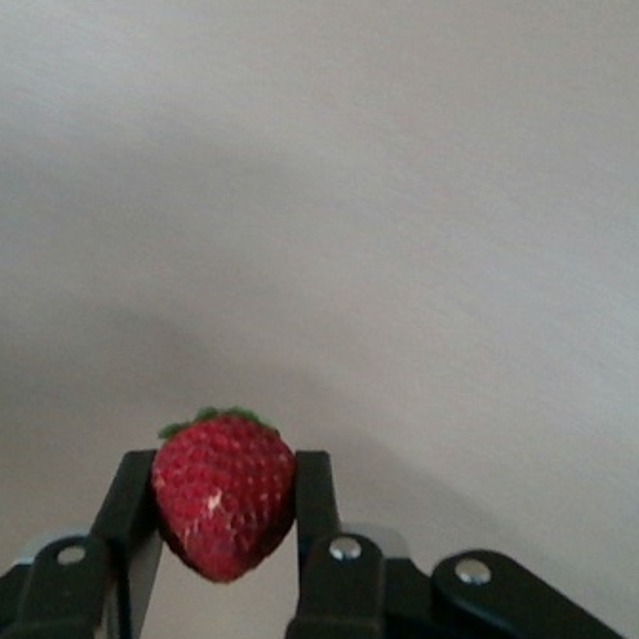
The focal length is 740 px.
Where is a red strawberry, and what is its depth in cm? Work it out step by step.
Position in the image: (226, 468)
Opposite edges: (224, 411), (224, 582)
Size in pixels = 582 - 411 = 171 px
Actual size ≈ 3.3 cm
Depth = focal length * actual size / size in pixels = 740 * 3.3 / 171 = 14.3 cm
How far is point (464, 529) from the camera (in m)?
0.207
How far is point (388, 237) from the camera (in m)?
0.214
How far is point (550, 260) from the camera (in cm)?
20.8
